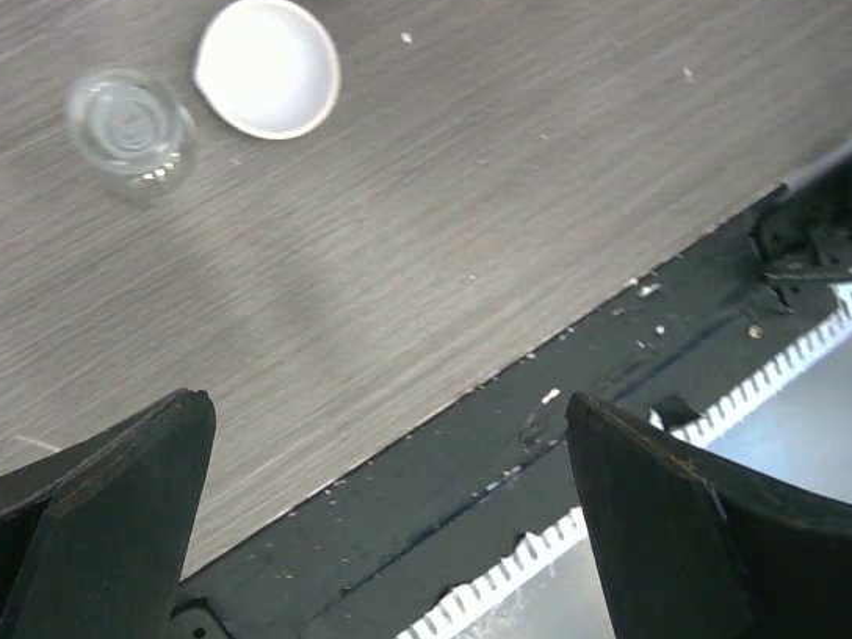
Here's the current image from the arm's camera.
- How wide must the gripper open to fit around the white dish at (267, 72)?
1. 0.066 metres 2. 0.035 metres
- 1
